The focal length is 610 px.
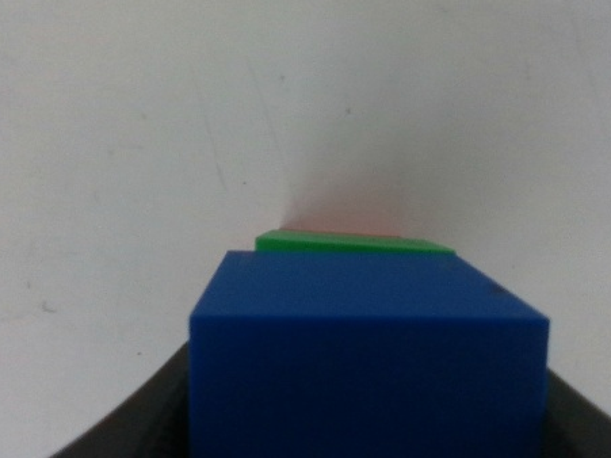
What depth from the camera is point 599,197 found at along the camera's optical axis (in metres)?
0.250

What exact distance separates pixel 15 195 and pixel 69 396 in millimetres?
84

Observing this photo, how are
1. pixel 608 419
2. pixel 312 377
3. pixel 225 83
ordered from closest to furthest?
pixel 608 419 < pixel 312 377 < pixel 225 83

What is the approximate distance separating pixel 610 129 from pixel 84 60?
21.3 cm

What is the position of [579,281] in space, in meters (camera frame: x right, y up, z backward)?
(0.113, -0.021, -0.252)

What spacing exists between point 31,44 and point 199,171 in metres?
0.082

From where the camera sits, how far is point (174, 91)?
9.70 inches

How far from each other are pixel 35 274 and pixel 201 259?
0.066 m

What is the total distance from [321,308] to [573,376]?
0.183 metres

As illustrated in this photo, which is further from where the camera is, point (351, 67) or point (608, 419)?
point (351, 67)

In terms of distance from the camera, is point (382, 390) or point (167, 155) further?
point (167, 155)

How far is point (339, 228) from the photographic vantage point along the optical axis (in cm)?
25.1

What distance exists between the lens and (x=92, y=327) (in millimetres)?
251

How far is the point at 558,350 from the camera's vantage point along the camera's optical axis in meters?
0.254

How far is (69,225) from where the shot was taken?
0.814 ft

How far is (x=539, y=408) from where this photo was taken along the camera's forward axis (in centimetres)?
9.2

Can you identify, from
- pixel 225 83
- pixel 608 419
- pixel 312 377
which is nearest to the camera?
pixel 608 419

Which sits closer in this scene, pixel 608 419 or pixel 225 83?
pixel 608 419

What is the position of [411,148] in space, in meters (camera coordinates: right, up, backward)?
(0.044, 0.033, -0.253)

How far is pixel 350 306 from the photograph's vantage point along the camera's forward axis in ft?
0.385

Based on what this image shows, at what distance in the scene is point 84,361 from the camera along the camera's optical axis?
0.251 meters

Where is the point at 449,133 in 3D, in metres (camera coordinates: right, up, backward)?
(0.059, 0.039, -0.252)
